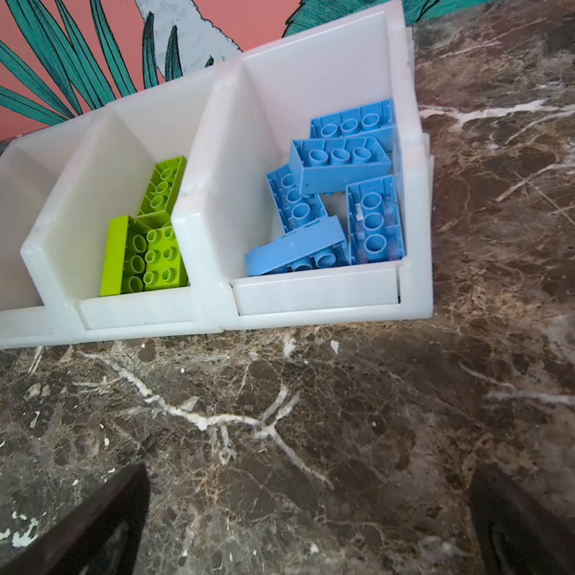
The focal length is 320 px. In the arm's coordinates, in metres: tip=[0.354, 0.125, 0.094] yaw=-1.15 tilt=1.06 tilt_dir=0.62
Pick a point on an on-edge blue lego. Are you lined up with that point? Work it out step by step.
On-edge blue lego: at (375, 226)
Where the gripper would land if lowered vertically: (356, 495)
Gap right in the image ≈ 0.029 m
Gap up in the image ≈ 0.138 m
Image right, in the arm's axes = (cos(yaw), sin(yaw)) = (cos(-1.15), sin(-1.15)) = (0.408, -0.913)
Image up, in the arm's axes = (-sin(yaw), cos(yaw)) = (0.913, 0.408)
Move = gap right × image right + gap up × image up = 0.029 × (0.408, -0.913) + 0.138 × (0.913, 0.408) = (0.138, 0.030) m
Goal = tip + move = (0.354, 0.125) + (0.138, 0.030) = (0.492, 0.155) m
Distance to move = √(0.138² + 0.030²) = 0.141 m
Lined up (within 0.02 m)? 0.141 ≥ 0.02, so no
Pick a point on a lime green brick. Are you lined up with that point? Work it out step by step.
Lime green brick: at (161, 194)
Where the gripper would land if lowered vertically: (356, 495)
Gap right in the image ≈ -0.148 m
Gap up in the image ≈ 0.216 m
Image right, in the arm's axes = (cos(yaw), sin(yaw)) = (cos(-1.15), sin(-1.15)) = (0.408, -0.913)
Image up, in the arm's axes = (-sin(yaw), cos(yaw)) = (0.913, 0.408)
Move = gap right × image right + gap up × image up = -0.148 × (0.408, -0.913) + 0.216 × (0.913, 0.408) = (0.137, 0.223) m
Goal = tip + move = (0.354, 0.125) + (0.137, 0.223) = (0.491, 0.348) m
Distance to move = √(0.137² + 0.223²) = 0.262 m
Lined up (within 0.02 m)? 0.262 ≥ 0.02, so no
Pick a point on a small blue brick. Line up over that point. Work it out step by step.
Small blue brick: at (302, 210)
Where the gripper would land if lowered vertically: (356, 495)
Gap right in the image ≈ -0.018 m
Gap up in the image ≈ 0.159 m
Image right, in the arm's axes = (cos(yaw), sin(yaw)) = (cos(-1.15), sin(-1.15)) = (0.408, -0.913)
Image up, in the arm's axes = (-sin(yaw), cos(yaw)) = (0.913, 0.408)
Move = gap right × image right + gap up × image up = -0.018 × (0.408, -0.913) + 0.159 × (0.913, 0.408) = (0.138, 0.081) m
Goal = tip + move = (0.354, 0.125) + (0.138, 0.081) = (0.492, 0.206) m
Distance to move = √(0.138² + 0.081²) = 0.160 m
Lined up already (within 0.02 m)? 0.160 ≥ 0.02, so no
